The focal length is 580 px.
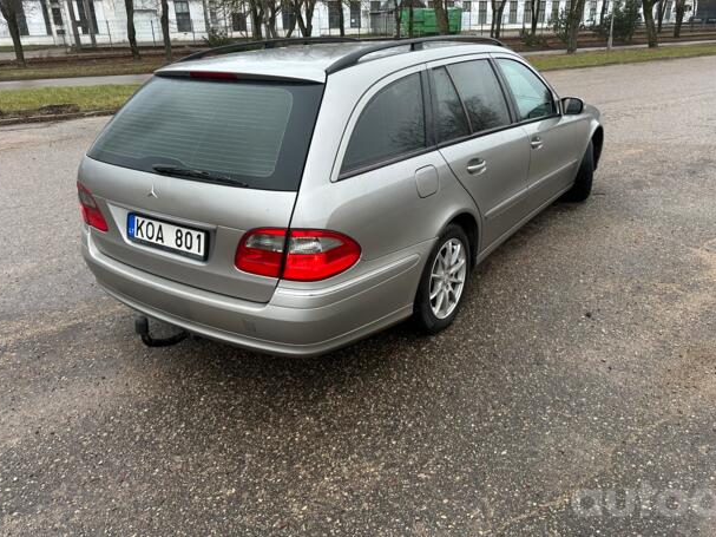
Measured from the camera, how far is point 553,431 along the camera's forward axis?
2.67m

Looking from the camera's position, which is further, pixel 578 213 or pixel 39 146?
pixel 39 146

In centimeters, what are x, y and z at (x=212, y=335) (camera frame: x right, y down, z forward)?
(-68, 31, 274)

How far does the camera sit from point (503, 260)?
4583mm

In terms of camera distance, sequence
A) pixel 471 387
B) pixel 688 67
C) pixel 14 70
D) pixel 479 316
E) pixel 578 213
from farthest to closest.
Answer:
pixel 14 70 > pixel 688 67 > pixel 578 213 > pixel 479 316 > pixel 471 387

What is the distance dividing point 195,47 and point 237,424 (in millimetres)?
42167

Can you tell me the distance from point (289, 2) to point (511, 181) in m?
29.1

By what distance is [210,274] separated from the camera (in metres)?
2.65

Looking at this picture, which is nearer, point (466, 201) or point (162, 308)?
point (162, 308)

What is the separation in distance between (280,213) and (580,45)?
43.3 m

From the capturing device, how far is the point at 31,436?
273 centimetres

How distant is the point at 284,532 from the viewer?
7.22 feet

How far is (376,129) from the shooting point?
2860 millimetres

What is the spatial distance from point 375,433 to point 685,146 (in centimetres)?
739

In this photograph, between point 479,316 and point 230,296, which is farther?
point 479,316

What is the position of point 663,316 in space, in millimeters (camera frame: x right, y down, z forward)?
(1931, 306, 3660)

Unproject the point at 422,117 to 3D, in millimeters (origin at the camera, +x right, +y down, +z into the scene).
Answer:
(356, -827, 3189)

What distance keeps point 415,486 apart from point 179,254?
4.85 ft

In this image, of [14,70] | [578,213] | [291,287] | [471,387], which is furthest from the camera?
[14,70]

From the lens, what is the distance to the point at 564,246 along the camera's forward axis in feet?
15.8

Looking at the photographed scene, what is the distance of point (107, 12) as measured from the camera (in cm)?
4966

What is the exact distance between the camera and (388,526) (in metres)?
2.21

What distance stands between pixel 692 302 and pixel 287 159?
2.92m
